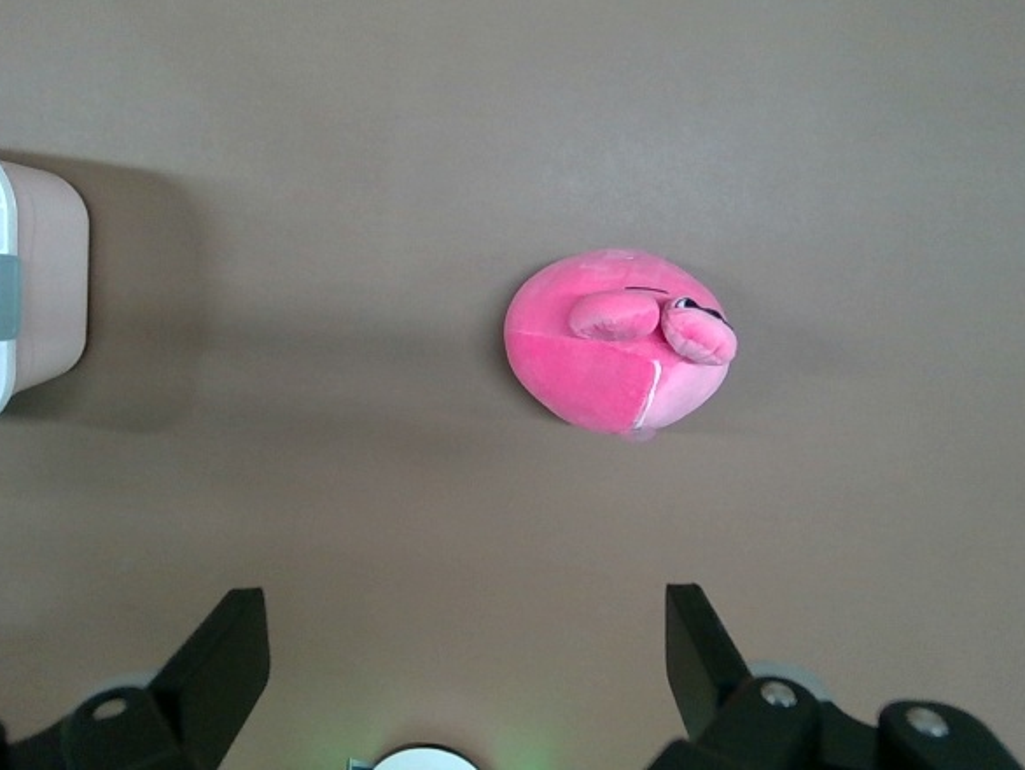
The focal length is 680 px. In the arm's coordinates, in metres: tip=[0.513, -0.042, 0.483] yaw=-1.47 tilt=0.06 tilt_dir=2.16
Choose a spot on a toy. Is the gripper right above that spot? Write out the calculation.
Toy: pixel (618, 340)
Spot straight below the gripper: (520, 355)
Offset right in the picture ≈ 0.071 m
Offset up in the picture ≈ 0.022 m
Picture right, in the arm's axes = (cos(yaw), sin(yaw)) = (cos(-1.47), sin(-1.47)) = (0.101, -0.995)
Picture up, in the arm's axes = (-sin(yaw), cos(yaw)) = (0.995, 0.101)
Move = offset right × picture right + offset up × picture up = 0.071 × (0.101, -0.995) + 0.022 × (0.995, 0.101) = (0.029, -0.068) m
New position = tip + move = (0.513, -0.042) + (0.029, -0.068) = (0.542, -0.110) m
Length of the move = √(0.029² + (-0.068)²) = 0.074 m
Lined up (within 0.02 m)? 0.074 ≥ 0.02, so no
